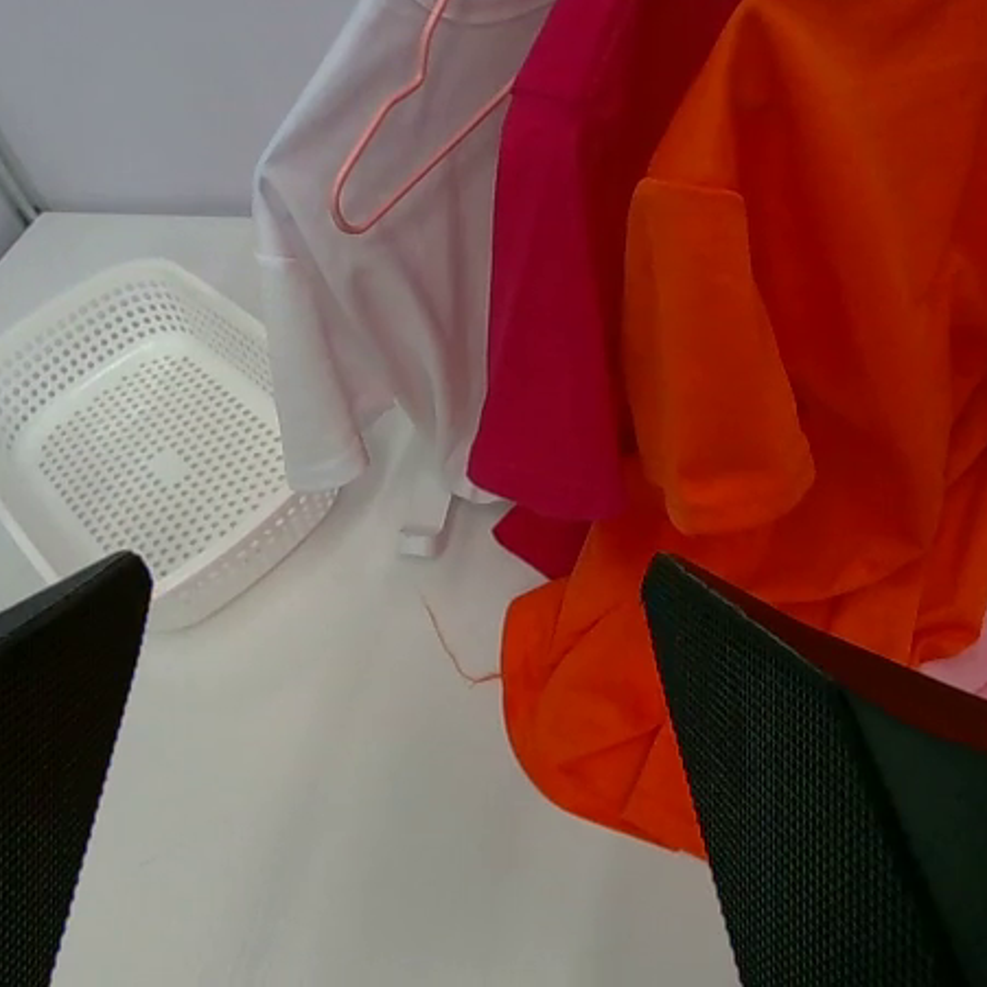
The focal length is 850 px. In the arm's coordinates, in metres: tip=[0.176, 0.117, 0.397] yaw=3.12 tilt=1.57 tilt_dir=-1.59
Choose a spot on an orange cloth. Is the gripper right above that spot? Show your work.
Orange cloth: at (878, 149)
Going straight down, the gripper lands at: (574, 946)
Gap right in the image ≈ 0.158 m
Gap up in the image ≈ 0.192 m
Image right, in the arm's axes = (cos(yaw), sin(yaw)) = (cos(3.12), sin(3.12)) = (-1.000, 0.022)
Image up, in the arm's axes = (-sin(yaw), cos(yaw)) = (-0.022, -1.000)
Move = gap right * image right + gap up * image up = 0.158 * (-1.000, 0.022) + 0.192 * (-0.022, -1.000) = (-0.162, -0.189) m
New position = tip + move = (0.176, 0.117) + (-0.162, -0.189) = (0.014, -0.072) m
Distance to move = sqrt((-0.162)^2 + (-0.189)^2) = 0.249 m
Lined up (within 0.02 m)? 0.249 >= 0.02, so no
